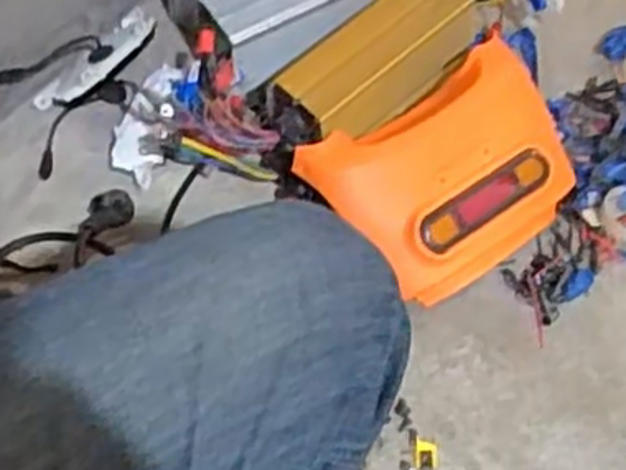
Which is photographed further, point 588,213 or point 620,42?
point 620,42

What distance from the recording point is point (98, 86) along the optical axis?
1041mm

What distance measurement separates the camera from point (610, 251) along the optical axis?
0.966 meters

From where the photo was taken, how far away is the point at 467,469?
84.3 centimetres

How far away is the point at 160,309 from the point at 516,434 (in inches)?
21.82

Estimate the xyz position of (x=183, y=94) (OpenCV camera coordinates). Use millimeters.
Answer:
(-126, -137, 968)

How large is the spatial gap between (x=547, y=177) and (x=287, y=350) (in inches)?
23.52

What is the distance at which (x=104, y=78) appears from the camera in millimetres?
1047

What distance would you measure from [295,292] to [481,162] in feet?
1.787

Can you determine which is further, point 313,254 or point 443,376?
point 443,376

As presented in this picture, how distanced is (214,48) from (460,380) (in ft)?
1.321

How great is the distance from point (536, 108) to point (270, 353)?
64.0 centimetres

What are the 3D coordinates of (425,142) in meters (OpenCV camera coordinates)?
(0.106, -0.087, 0.911)

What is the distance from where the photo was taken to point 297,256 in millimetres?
426

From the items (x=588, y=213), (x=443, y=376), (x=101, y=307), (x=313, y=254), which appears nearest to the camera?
(x=101, y=307)

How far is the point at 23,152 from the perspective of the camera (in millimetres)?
1039

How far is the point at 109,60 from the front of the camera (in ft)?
3.439

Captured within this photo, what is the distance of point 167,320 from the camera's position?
39.2 centimetres

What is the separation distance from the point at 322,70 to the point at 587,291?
1.112 ft

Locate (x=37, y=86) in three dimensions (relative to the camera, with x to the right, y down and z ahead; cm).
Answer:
(-28.5, -15.3, 103.2)

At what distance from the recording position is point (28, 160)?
3.428ft

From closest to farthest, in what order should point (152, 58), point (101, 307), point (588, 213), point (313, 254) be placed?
point (101, 307), point (313, 254), point (588, 213), point (152, 58)

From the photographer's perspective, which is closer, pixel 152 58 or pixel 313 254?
pixel 313 254
